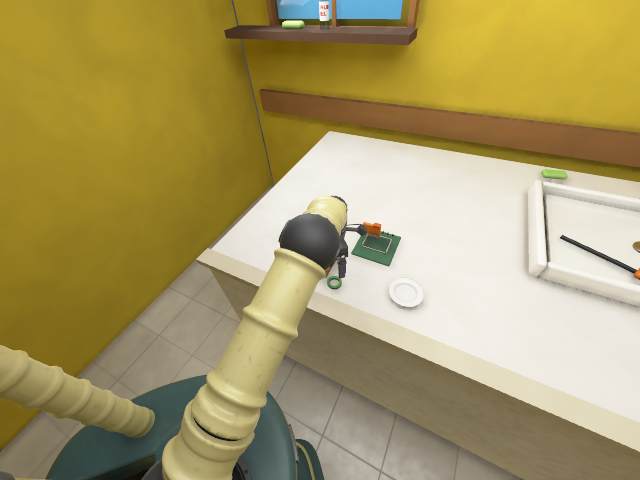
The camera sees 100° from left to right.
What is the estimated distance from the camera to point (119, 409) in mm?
436

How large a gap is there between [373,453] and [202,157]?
2077 mm

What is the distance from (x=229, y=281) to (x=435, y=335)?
0.84 metres

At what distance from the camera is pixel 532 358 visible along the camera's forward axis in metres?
0.79

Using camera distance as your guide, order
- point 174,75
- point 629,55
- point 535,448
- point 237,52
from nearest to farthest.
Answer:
1. point 535,448
2. point 629,55
3. point 174,75
4. point 237,52

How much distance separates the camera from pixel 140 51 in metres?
1.42

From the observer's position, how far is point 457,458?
4.124ft

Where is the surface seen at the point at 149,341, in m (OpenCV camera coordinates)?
(-1.100, 0.655, 1.747)

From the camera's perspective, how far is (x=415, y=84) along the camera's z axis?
1615 mm

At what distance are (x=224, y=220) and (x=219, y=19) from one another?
141.9 cm

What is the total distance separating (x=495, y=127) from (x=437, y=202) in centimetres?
68.9

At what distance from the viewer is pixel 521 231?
3.701 feet

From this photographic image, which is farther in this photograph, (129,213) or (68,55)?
(129,213)

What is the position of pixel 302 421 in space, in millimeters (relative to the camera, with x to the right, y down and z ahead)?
(-90, 935, 1395)

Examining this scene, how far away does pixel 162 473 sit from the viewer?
13.21 inches

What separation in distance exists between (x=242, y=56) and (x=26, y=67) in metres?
1.31

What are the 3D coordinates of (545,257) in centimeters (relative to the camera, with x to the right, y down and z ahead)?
(78.4, 6.1, 94.1)

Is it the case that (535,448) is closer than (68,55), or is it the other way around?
(535,448)

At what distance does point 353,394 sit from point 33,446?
1.67 meters

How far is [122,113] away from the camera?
1.43 meters

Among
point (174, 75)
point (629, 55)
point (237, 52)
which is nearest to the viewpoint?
point (629, 55)

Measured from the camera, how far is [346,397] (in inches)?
57.37

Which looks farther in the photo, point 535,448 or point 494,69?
point 494,69
